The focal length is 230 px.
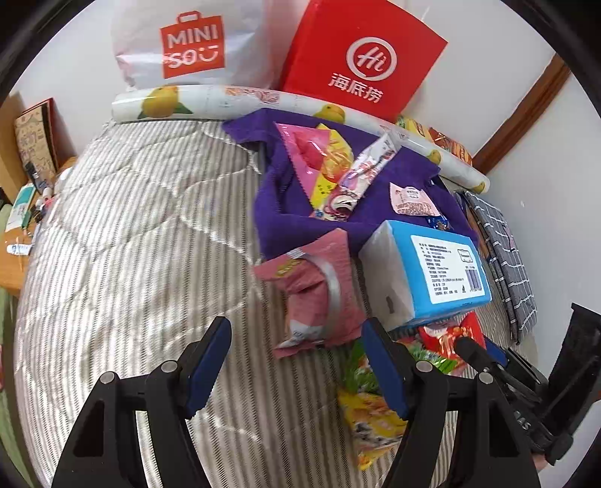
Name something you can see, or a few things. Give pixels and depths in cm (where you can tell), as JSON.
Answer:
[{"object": "blue-and-white wrapped tissue pack", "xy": [425, 270], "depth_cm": 17.0}, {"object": "red paper carrier bag", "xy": [361, 64]}, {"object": "striped quilted mattress", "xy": [132, 244], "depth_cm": 16.4}, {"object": "crumpled dusty-pink foil snack bag", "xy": [319, 293], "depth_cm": 14.3}, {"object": "rumpled purple cloth", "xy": [293, 222], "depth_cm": 17.7}]

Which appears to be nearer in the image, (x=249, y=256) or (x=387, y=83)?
(x=249, y=256)

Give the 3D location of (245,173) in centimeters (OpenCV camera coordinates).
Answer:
(-5.7, -9.8, 24.3)

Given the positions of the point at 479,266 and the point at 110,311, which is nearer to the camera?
the point at 110,311

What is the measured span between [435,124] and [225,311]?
0.680 meters

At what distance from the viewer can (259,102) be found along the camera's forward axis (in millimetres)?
257

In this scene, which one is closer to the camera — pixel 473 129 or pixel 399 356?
pixel 399 356

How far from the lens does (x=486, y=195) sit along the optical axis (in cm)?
57.4

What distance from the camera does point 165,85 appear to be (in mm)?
212

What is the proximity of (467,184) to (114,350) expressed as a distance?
72.4 centimetres

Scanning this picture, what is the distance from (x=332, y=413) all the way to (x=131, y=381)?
0.478ft

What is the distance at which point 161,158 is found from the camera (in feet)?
0.714

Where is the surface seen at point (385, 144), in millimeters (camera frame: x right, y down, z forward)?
(79, -104, 175)

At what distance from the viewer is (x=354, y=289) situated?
21.5cm

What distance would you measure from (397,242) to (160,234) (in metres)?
0.202

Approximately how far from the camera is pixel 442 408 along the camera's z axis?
0.050 meters

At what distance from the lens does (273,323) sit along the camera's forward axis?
17.4 cm

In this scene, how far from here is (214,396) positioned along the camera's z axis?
0.133 m
